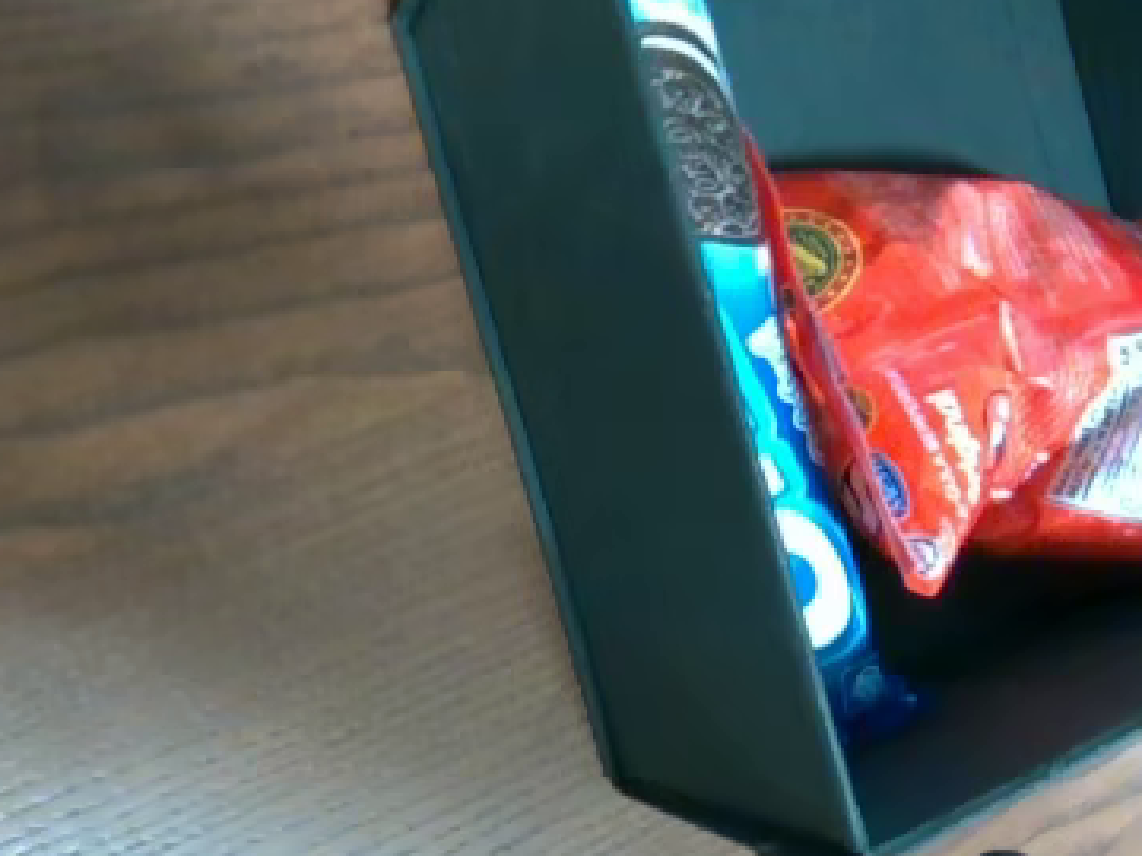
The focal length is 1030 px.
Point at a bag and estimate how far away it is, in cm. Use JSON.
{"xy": [1016, 382], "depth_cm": 22.1}
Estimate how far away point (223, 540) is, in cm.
21.1
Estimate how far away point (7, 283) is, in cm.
20.0
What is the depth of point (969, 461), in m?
0.213
